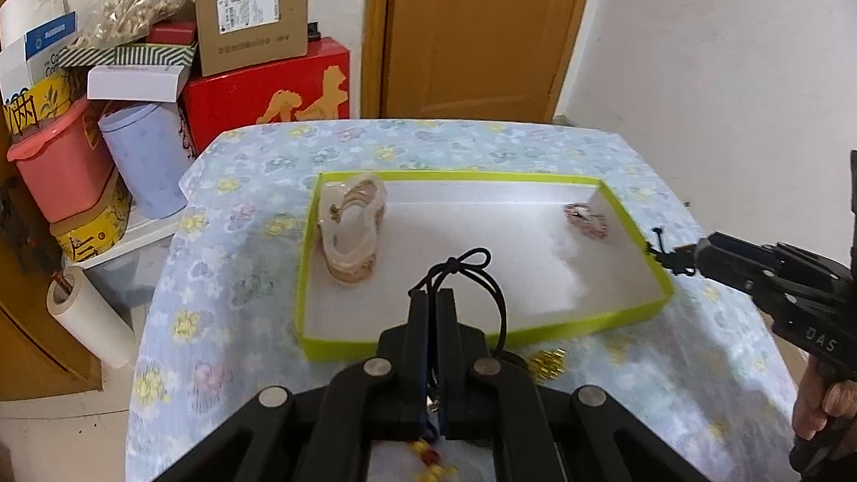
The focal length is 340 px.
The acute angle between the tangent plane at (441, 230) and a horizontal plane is 0 degrees.
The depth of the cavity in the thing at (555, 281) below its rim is 0.029 m.
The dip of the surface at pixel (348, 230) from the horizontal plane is 5 degrees.
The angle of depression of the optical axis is 47 degrees.
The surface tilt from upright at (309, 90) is 1 degree.
